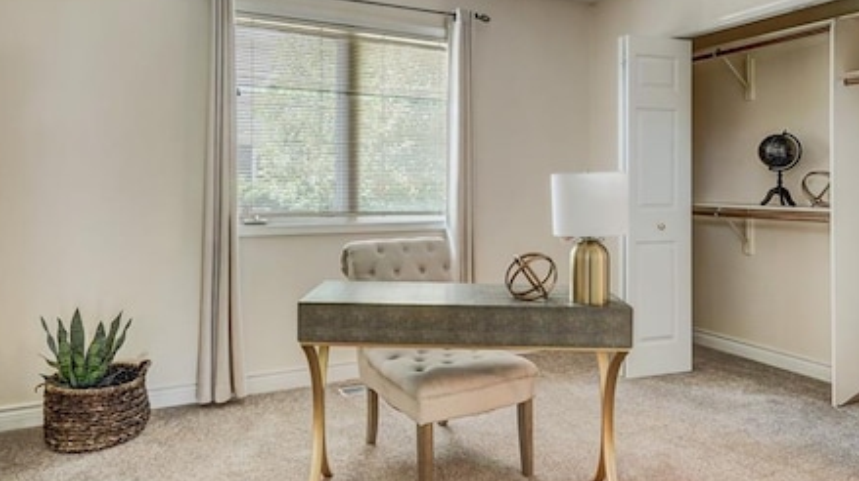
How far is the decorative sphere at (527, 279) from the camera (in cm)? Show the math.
Opposite edges: (504, 276), (557, 276)
Physical size ≈ 19.0 cm
Apparent size = 557 - 504 = 53 px
Focal length ≈ 620 px
Distance from the camera = focal length * physical size / apparent size = 620 * 19.0 / 53 = 222.3 cm
